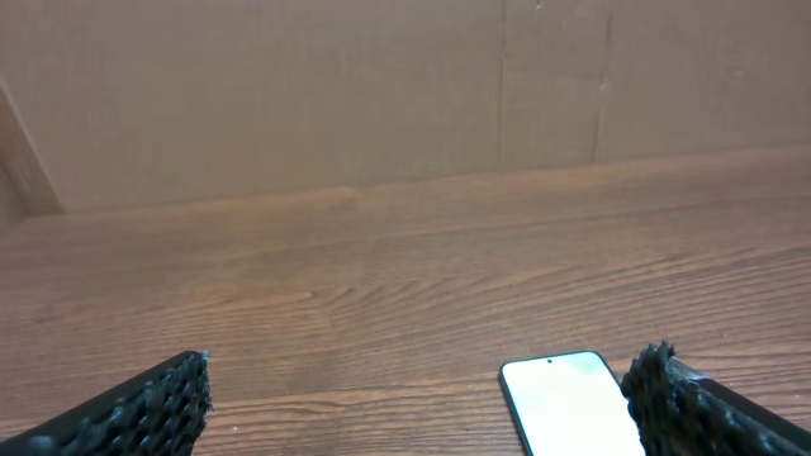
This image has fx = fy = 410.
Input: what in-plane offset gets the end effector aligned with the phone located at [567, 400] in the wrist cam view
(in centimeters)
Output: right 10.6 cm, down 14.8 cm
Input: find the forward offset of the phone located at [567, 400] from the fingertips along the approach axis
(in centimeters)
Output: 12.2 cm
